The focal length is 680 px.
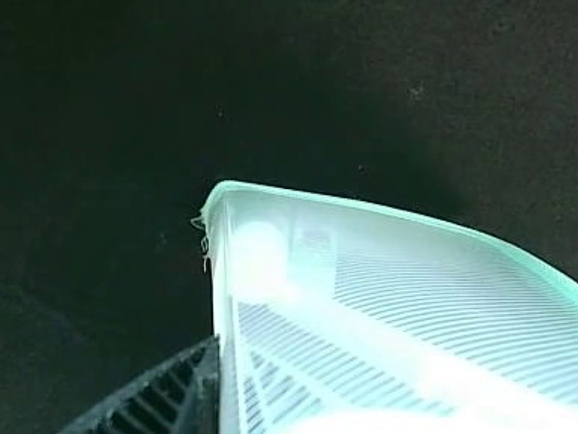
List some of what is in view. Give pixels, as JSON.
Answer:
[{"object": "teal translucent pouch", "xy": [437, 337]}]

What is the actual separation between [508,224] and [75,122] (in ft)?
0.489

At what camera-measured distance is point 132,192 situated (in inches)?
8.70

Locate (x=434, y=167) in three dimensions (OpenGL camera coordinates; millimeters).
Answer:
(50, 17, -233)

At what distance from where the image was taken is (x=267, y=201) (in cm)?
21.4

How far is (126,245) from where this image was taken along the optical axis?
0.728 ft

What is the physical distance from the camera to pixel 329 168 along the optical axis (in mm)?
228

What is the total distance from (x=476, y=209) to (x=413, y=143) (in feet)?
0.105

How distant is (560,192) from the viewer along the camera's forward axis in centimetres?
23.8

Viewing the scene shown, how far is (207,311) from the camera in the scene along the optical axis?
22.6cm

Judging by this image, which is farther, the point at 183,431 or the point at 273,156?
the point at 273,156

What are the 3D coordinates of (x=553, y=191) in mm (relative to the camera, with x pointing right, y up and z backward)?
(92, 9, -238)

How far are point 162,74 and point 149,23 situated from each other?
0.053 feet

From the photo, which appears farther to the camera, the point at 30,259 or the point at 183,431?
the point at 30,259

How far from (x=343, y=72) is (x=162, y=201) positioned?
0.240ft

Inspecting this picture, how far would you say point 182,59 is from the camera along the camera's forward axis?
8.72 inches

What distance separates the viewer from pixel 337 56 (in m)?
0.227
